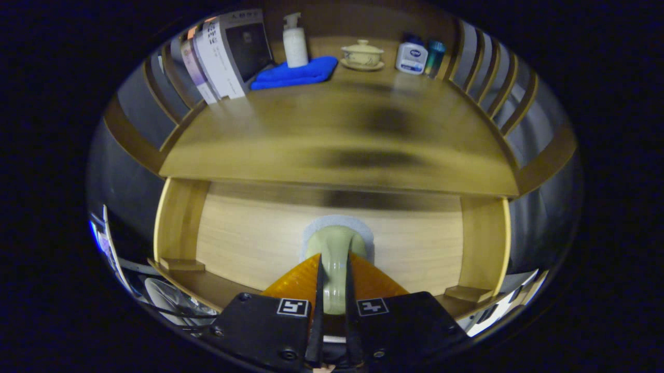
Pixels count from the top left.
Checking: how far is the saucer @ (x=363, y=67) from my camera right now? Use millimeters.
Maybe 225 mm.
How far off is the saucer @ (x=363, y=67) from the folded blue towel @ (x=296, y=72)? Use millimeters.
About 125 mm, straight-line.
What is the distance between the camera and the folded blue towel @ (x=296, y=72)? Use millimeters.
Roughly 202 mm.
For the log: distance between the point at (x=217, y=227) and the point at (x=202, y=137)? Use millimeters.
Estimated: 175 mm.
